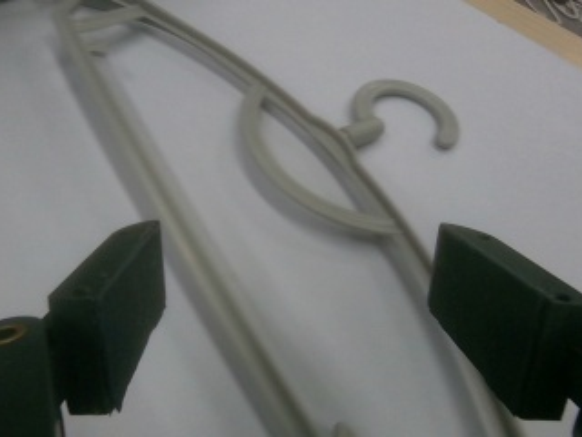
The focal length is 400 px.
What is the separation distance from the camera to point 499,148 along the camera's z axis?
0.800 feet

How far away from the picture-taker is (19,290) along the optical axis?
15.4 centimetres

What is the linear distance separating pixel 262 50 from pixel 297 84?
4.0 centimetres

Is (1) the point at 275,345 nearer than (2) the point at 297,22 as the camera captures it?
Yes

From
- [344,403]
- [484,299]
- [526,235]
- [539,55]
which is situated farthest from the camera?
[539,55]

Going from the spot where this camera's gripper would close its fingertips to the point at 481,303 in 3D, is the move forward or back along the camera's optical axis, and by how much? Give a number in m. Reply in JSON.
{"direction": "back", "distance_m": 0.027}

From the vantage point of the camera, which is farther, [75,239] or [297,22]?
[297,22]

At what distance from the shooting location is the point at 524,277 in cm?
7.6

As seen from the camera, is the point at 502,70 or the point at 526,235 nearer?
the point at 526,235

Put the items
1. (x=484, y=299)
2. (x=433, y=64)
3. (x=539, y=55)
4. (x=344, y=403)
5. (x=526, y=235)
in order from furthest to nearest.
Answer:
(x=539, y=55)
(x=433, y=64)
(x=526, y=235)
(x=344, y=403)
(x=484, y=299)

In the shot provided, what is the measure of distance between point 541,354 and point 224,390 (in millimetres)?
109

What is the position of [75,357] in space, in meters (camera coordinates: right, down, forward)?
(-0.036, 0.024, 0.064)

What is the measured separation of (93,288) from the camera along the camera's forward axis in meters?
0.065

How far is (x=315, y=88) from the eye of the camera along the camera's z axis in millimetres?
251

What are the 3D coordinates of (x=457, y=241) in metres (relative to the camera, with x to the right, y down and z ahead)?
(0.038, 0.005, 0.093)

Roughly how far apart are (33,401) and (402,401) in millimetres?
139

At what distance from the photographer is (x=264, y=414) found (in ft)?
0.473

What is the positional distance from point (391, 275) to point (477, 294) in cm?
9.8

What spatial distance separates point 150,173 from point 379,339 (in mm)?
132

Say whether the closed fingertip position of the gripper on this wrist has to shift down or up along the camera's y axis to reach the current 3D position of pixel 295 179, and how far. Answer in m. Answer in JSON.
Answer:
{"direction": "up", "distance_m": 0.027}

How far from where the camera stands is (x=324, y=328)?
165 millimetres

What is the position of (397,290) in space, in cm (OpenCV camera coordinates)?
(4.7, 3.2, 18.0)

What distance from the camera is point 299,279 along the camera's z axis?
17.6 centimetres

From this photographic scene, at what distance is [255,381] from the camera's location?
14.9 cm

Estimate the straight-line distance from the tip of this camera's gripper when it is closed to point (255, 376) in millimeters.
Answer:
66

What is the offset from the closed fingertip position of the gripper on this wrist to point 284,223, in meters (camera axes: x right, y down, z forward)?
(-0.004, -0.004, 0.079)

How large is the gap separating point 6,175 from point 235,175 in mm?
112
